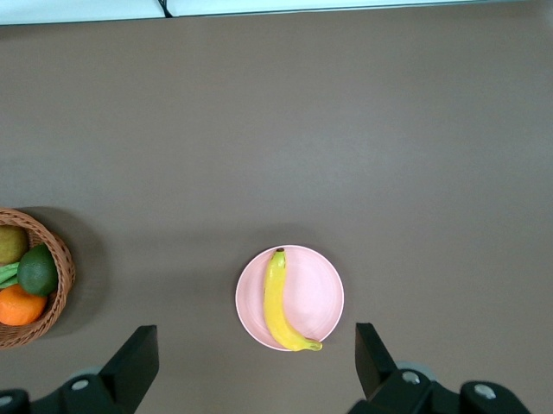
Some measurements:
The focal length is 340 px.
[request] the depth at the banana at pixel [278, 302] in inches?
[reply] around 23.7 inches
[request] What is the depth value of point [41, 247] in inches?
[reply] around 22.4 inches
[request] How far apart, point to point, are point [80, 257] and the banana at pixel [278, 302] in inches?
[reply] around 15.1 inches
[request] Depth reading at the plate at pixel [319, 288] in inches?
[reply] around 24.5 inches
